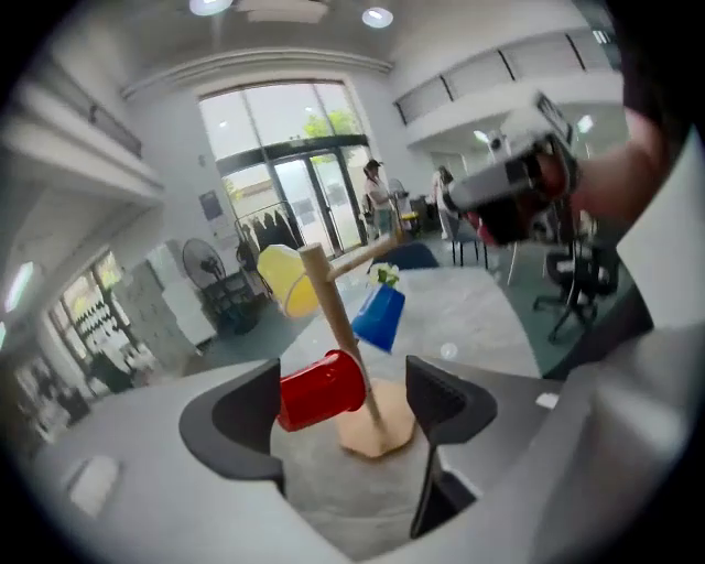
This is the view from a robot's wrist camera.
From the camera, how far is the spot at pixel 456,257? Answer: 7.5ft.
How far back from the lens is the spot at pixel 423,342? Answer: 1.3ft.
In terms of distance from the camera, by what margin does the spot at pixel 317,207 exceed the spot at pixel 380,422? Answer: 10.5ft.
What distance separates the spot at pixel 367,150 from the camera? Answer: 12.1ft.
